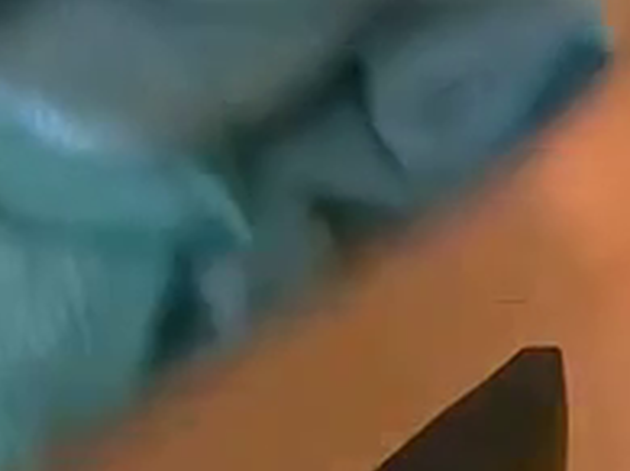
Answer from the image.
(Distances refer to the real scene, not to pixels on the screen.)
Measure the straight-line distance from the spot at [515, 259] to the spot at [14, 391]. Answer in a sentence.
The direct distance between the spot at [515, 259] and the spot at [14, 391] works out to 0.146 meters.

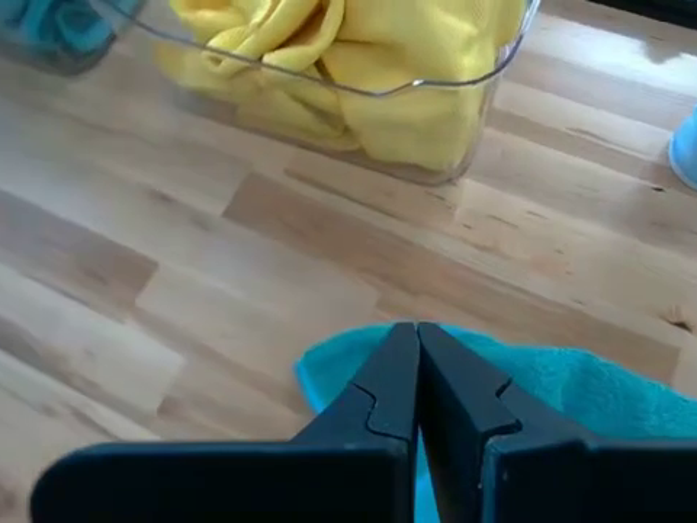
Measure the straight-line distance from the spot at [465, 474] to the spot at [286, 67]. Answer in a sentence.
The direct distance between the spot at [465, 474] and the spot at [286, 67] works out to 0.245 meters.

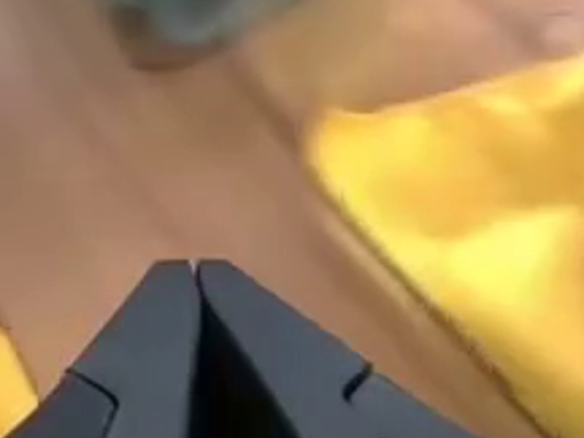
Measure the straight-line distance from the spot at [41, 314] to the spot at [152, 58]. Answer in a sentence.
The direct distance between the spot at [41, 314] and the spot at [152, 58] works out to 0.120 meters.

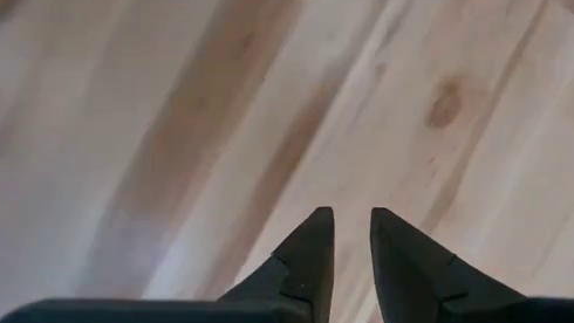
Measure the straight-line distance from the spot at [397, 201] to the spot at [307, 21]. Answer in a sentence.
The direct distance between the spot at [397, 201] and the spot at [307, 21] works out to 0.125 meters.

